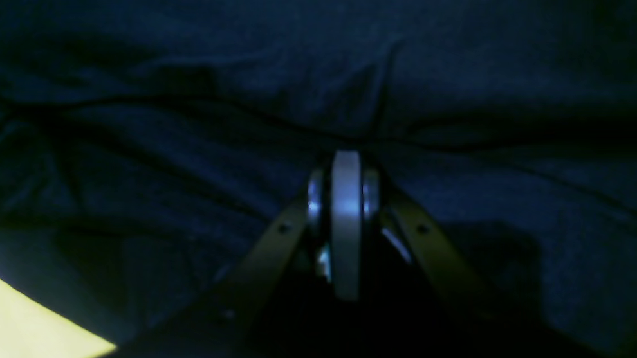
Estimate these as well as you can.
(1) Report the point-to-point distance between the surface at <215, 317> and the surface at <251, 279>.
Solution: 1.1 cm
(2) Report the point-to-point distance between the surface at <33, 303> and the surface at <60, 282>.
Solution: 1.6 cm
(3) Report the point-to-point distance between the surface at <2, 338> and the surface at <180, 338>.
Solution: 17.2 cm
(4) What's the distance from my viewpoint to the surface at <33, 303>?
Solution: 16.3 cm
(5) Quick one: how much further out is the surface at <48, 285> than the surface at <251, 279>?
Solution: 9.3 cm
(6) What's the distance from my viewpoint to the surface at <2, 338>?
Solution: 16.7 cm
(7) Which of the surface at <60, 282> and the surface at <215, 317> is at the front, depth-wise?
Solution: the surface at <215, 317>
